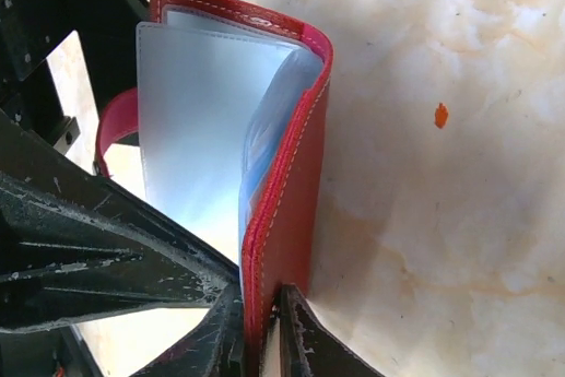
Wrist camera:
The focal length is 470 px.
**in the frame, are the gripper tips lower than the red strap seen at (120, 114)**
Yes.

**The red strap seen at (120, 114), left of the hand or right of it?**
Left.

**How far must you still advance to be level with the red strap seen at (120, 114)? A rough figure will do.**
About 8cm.

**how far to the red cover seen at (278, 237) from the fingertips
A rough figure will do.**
About 3cm.

